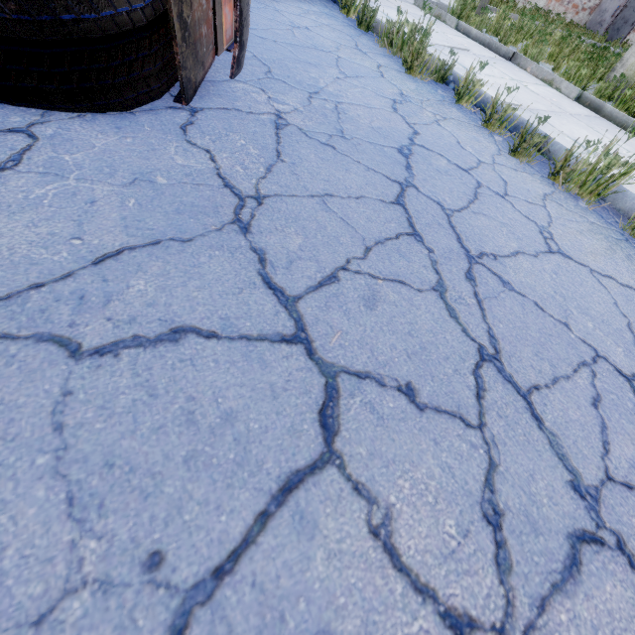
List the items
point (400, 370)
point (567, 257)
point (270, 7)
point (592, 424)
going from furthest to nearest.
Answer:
point (270, 7) > point (567, 257) > point (592, 424) > point (400, 370)

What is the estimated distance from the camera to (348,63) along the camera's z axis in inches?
121

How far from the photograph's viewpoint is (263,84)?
225 cm

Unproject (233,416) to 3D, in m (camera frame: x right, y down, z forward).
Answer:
(-0.23, 0.27, 0.86)

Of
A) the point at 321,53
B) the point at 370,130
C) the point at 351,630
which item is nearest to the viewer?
the point at 351,630

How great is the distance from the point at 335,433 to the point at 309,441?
83 millimetres

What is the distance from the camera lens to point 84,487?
2.27 feet

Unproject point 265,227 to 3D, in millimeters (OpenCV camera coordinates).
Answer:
(-222, -382, 1352)

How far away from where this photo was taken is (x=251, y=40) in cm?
277

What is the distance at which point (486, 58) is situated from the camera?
5.27 metres

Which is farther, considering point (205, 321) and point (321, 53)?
point (321, 53)

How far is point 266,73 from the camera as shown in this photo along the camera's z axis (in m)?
2.39

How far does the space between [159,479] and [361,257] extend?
1.08 metres

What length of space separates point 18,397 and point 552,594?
55.2 inches

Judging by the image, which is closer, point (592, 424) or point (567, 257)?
point (592, 424)

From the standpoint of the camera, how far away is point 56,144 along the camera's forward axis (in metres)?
1.33

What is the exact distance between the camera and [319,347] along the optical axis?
1062 millimetres

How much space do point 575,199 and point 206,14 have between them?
2829 millimetres

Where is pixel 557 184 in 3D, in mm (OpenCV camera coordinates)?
(1932, -1076, 2561)

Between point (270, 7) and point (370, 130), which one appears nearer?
point (370, 130)

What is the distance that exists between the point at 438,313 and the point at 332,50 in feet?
10.9

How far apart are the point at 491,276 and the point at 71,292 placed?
171cm

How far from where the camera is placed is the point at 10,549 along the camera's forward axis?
61 centimetres
